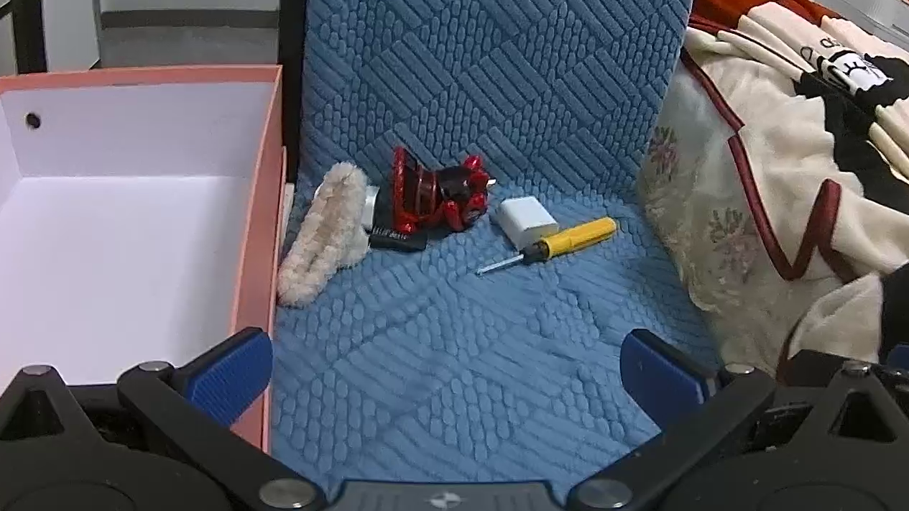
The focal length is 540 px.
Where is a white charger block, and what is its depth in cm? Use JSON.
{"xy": [522, 219], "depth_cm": 46.9}
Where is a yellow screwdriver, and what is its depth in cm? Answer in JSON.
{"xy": [601, 228], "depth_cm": 49.7}
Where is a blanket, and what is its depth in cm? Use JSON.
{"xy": [826, 203], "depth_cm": 30.0}
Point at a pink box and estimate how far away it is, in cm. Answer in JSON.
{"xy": [90, 226], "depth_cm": 40.8}
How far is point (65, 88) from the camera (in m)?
0.40
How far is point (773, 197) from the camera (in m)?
0.37
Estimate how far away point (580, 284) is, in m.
0.45
